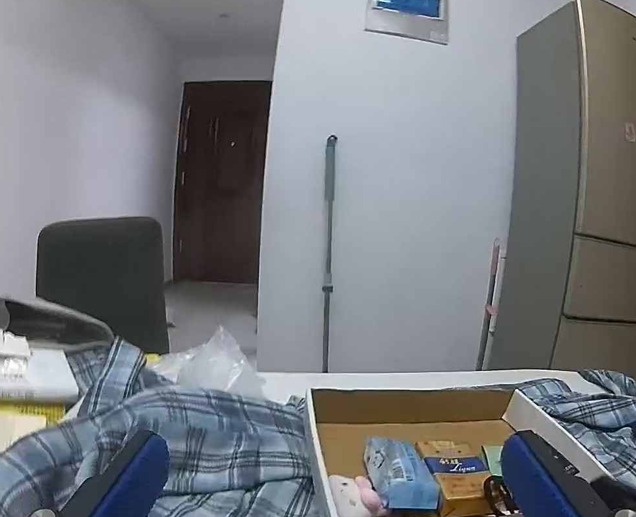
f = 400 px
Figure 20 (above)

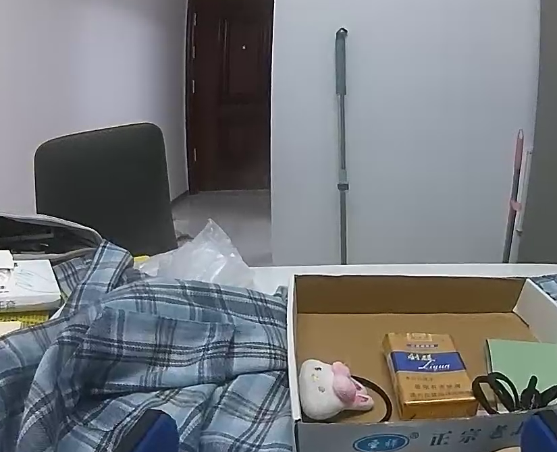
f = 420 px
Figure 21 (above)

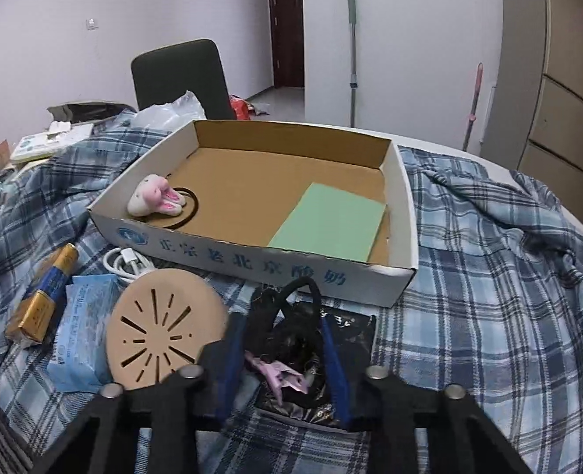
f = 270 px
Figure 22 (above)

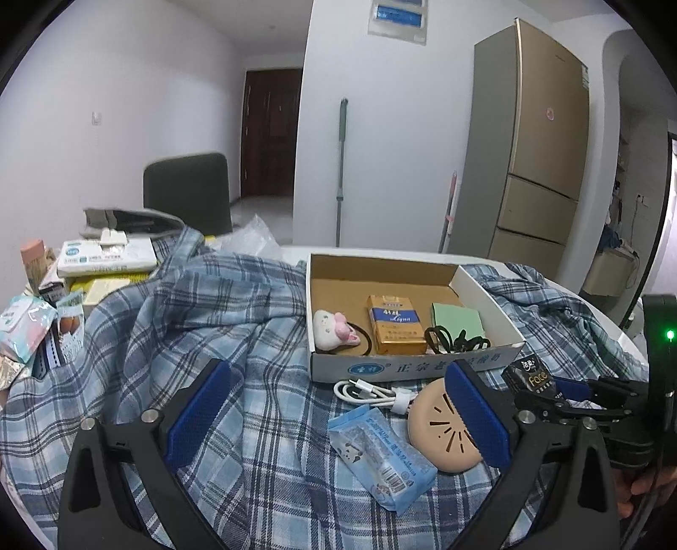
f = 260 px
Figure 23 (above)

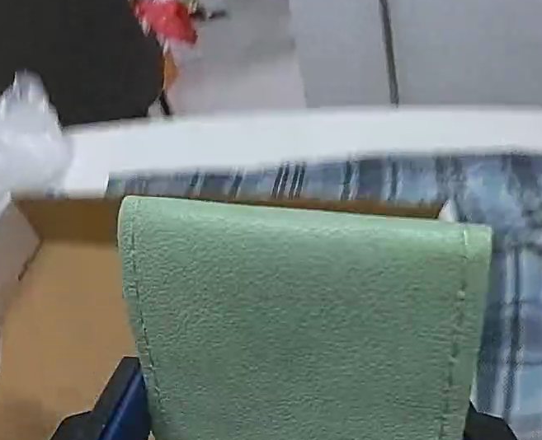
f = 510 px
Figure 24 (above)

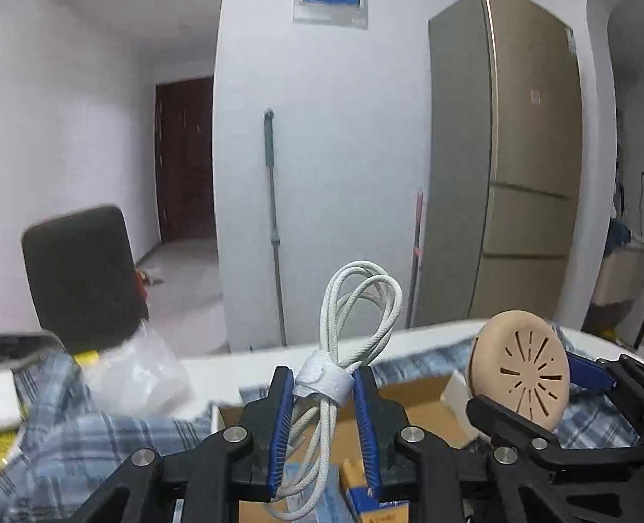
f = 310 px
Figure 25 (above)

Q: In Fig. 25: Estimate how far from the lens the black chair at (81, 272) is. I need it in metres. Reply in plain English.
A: Estimated at 0.68 meters.
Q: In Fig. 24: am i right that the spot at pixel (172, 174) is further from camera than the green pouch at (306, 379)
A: Yes
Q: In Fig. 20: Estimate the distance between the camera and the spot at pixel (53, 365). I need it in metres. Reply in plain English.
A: The depth is 0.35 meters.
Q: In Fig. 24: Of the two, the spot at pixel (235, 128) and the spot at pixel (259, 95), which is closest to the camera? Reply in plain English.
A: The spot at pixel (235, 128) is closest.
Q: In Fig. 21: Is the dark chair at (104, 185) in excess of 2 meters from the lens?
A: No
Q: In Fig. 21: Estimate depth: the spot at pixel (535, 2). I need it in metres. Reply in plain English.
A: Its depth is about 1.16 meters.
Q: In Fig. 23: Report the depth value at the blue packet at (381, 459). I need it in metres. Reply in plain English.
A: Roughly 0.14 meters.
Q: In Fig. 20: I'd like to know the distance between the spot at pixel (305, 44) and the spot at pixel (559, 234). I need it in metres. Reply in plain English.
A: Around 1.12 meters, point to point.
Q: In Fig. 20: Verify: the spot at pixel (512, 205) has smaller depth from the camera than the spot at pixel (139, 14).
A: Yes
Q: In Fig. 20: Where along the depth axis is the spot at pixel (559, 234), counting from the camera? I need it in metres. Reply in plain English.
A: It's 1.09 meters away.
